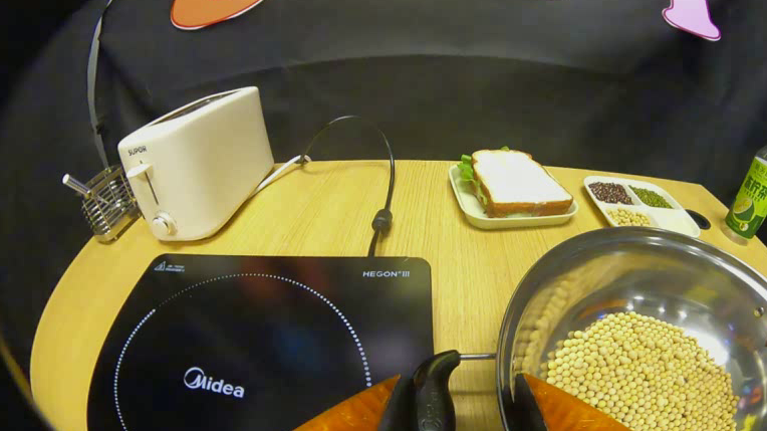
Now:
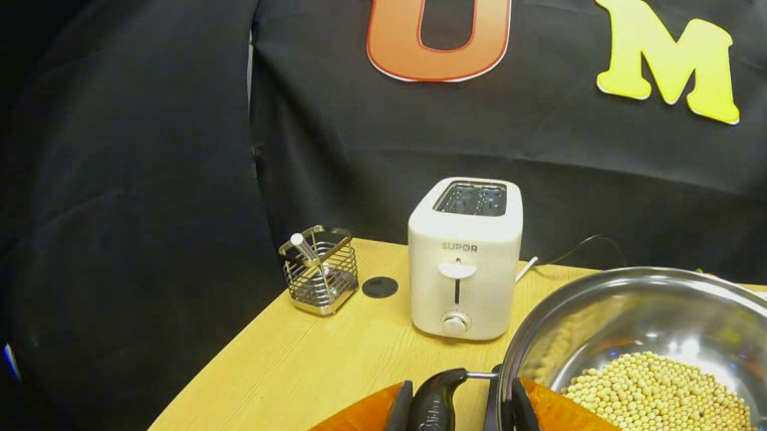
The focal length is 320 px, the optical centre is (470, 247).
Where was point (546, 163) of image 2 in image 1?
[320, 62]
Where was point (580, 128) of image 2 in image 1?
[352, 23]
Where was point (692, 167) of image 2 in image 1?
[497, 41]
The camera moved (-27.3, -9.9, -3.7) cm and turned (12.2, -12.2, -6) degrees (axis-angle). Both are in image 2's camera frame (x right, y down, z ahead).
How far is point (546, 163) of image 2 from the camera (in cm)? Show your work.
Match in image 1: (320, 62)
Lens distortion: too large to triangulate
Estimated depth ≈ 58.1 cm
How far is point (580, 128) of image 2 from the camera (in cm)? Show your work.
Match in image 1: (352, 23)
Lens distortion: too large to triangulate
Estimated depth ≈ 54.4 cm
